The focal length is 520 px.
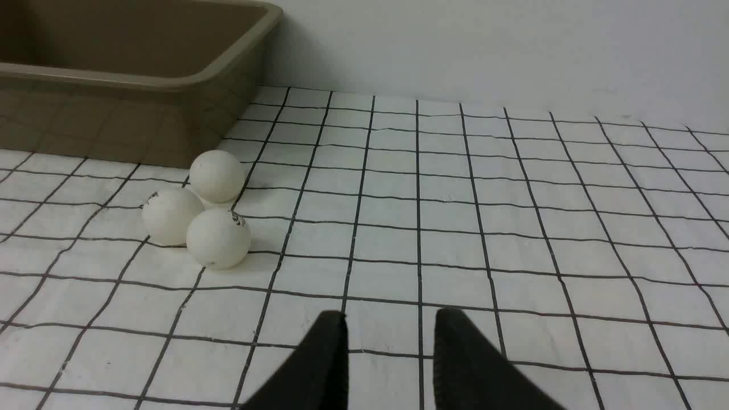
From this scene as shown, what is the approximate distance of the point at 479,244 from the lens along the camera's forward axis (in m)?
0.38

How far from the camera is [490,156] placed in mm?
485

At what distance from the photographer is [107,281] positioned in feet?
1.09

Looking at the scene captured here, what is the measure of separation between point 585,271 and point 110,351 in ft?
1.00

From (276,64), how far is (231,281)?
1.046 ft

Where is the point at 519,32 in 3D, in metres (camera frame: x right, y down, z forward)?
(0.145, -0.183, 0.522)

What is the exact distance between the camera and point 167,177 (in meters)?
0.43

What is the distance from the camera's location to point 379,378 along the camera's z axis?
28.3cm

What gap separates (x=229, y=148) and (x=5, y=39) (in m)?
0.27

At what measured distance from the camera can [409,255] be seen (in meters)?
0.37

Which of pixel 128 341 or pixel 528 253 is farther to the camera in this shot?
pixel 528 253

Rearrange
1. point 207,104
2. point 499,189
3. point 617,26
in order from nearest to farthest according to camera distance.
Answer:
point 207,104 → point 499,189 → point 617,26

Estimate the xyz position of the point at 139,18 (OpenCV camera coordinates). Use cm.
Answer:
(-24.6, -20.5, 54.3)

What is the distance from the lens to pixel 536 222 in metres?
0.41

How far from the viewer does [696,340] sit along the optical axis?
318 mm

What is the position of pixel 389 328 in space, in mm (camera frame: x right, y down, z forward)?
(8, 69, 312)

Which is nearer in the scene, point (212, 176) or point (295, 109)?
point (212, 176)

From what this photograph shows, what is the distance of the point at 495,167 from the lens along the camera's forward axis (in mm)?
470

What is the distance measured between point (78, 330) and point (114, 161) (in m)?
0.19

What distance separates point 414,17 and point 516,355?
364 millimetres

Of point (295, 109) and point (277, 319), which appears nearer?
point (277, 319)

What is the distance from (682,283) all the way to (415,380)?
0.21 metres

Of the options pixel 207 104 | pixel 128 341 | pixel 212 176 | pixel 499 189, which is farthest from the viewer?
pixel 499 189
